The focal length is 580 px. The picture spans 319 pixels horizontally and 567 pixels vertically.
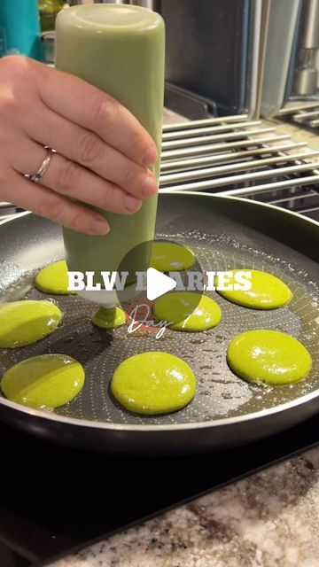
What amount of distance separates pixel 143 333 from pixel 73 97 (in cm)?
30

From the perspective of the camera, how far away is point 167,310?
2.25 ft

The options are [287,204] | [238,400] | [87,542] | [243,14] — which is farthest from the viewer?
[243,14]

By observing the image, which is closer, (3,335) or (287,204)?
(3,335)

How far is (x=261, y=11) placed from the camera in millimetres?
1135

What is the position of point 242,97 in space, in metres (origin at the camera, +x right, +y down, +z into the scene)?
(0.18, -0.41, 1.27)

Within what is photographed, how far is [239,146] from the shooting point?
1.09 metres

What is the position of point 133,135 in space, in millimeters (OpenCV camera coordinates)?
(-21, -118, 458)

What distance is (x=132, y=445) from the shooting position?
439mm

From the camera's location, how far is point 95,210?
20.5 inches

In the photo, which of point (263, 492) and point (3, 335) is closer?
point (263, 492)

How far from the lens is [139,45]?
458mm

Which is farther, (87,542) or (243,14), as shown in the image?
(243,14)

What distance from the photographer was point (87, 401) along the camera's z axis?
556 mm

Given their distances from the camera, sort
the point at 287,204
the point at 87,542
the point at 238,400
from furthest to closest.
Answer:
1. the point at 287,204
2. the point at 238,400
3. the point at 87,542

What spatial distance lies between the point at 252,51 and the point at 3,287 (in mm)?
774

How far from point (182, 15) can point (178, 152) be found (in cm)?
50

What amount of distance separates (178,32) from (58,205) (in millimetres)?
1050

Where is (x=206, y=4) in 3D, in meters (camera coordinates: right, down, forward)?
(0.10, -0.61, 1.27)

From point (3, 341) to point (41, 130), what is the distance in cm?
27

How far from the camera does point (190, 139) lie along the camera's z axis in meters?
1.12

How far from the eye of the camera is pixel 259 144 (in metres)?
1.14

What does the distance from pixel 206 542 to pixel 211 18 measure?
1143 millimetres
